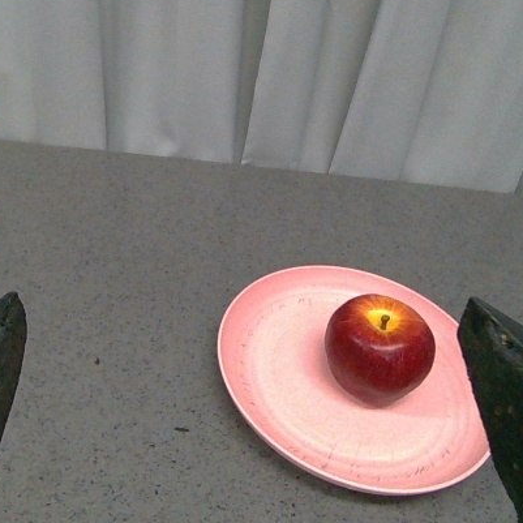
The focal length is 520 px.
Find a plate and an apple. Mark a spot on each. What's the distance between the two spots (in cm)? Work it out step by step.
Plate: pixel (423, 444), depth: about 39.1 cm
Apple: pixel (380, 347), depth: about 38.2 cm
Gap across the image: about 8.4 cm
Depth gap = 39.1 - 38.2 = 0.9 cm
Distance = sqrt(gap across the image^2 + depth gap^2) = sqrt(8.4^2 + 0.9^2) = 8.4 cm
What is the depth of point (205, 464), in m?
0.373
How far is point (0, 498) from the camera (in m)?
0.345
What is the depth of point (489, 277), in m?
0.579
